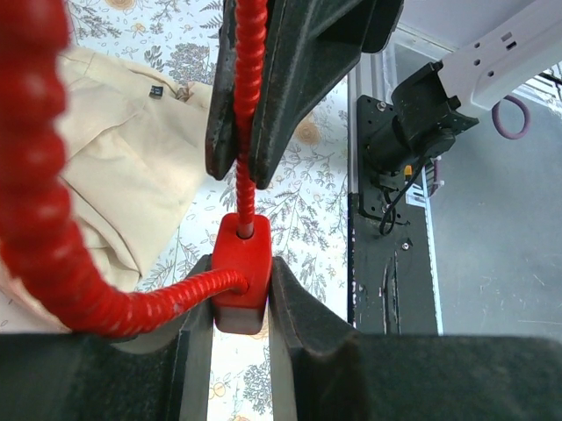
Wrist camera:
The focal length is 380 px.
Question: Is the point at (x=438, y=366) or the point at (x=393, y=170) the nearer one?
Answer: point at (x=438, y=366)

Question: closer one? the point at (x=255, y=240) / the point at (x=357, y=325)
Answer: point at (x=255, y=240)

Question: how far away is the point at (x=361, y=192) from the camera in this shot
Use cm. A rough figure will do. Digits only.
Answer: 51

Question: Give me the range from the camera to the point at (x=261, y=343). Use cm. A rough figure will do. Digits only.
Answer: 39

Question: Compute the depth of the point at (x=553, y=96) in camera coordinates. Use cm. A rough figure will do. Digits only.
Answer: 84

